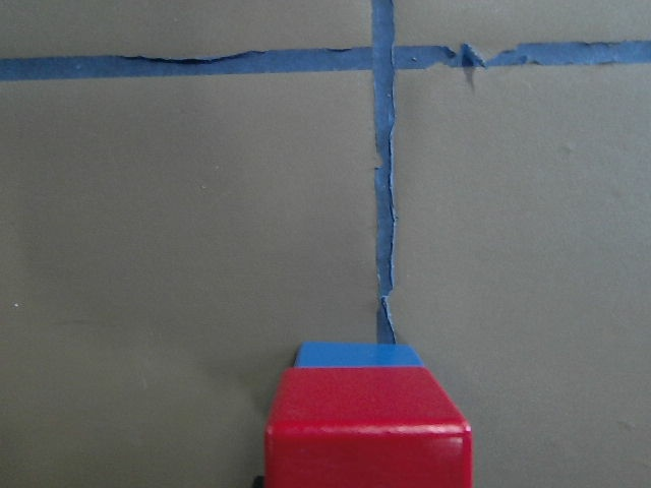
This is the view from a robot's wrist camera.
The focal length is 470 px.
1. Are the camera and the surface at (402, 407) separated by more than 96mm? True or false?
True.
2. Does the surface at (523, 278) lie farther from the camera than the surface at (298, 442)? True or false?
True.
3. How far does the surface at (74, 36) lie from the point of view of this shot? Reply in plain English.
That's 211mm.
